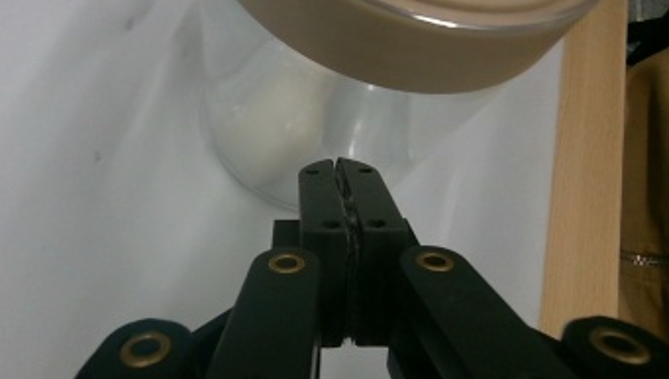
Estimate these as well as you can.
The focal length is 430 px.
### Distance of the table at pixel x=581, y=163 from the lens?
198mm

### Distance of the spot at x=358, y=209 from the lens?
90mm

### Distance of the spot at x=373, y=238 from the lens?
82mm

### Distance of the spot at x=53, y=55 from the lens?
142mm

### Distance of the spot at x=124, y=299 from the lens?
122mm

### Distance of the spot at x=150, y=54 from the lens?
152mm

